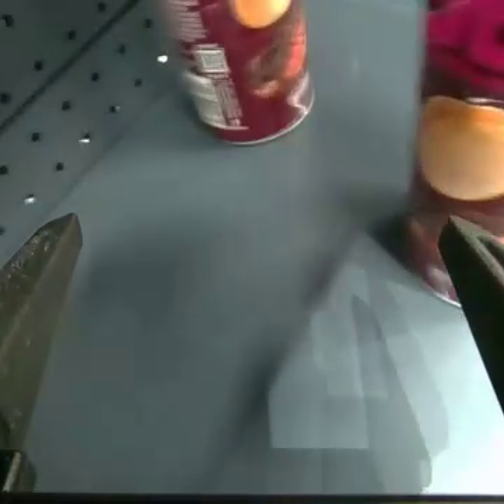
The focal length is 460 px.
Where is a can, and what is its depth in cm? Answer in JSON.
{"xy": [241, 35], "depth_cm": 19.9}
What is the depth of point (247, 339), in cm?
19.9
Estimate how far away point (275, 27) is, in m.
0.20
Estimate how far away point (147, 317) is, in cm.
21.6
